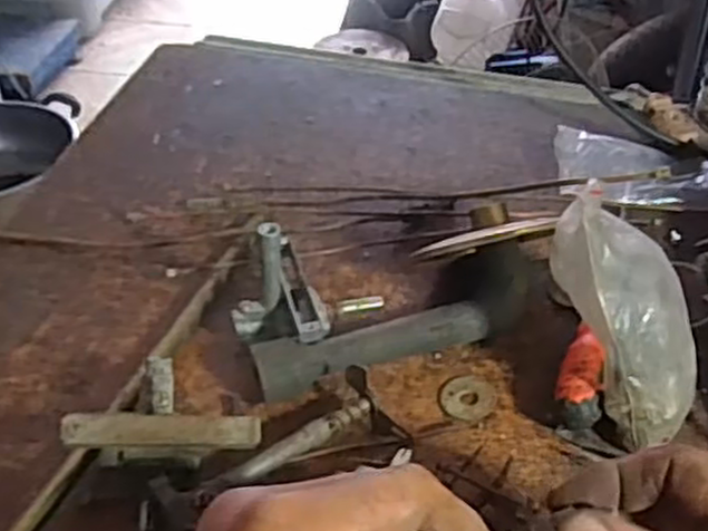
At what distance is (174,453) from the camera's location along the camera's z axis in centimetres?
38.0

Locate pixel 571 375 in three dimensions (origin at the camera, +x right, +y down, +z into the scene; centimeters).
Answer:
(10.7, 5.4, 39.7)

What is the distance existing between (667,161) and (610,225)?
180 millimetres

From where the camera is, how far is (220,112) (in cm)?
62.2

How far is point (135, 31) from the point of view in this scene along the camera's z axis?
8.188 feet

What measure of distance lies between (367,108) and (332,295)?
0.193 m

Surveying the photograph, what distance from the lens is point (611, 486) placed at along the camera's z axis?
27.0cm

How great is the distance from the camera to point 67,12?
2344 millimetres

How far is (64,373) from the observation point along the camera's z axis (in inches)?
17.67

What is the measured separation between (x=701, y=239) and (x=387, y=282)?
0.669ft

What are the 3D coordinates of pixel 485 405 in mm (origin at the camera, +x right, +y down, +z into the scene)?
(67, 71, 419)

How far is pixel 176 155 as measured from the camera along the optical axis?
0.582 metres

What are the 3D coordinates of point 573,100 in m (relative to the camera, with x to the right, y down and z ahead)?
(0.174, -0.131, 0.647)

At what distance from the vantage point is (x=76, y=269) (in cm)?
50.1

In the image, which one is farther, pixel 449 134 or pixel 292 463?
pixel 449 134

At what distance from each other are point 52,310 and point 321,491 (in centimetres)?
27.2

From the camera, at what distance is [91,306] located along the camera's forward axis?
0.482 m

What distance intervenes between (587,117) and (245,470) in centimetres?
38.8

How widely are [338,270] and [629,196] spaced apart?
0.198 meters

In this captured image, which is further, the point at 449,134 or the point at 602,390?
the point at 449,134
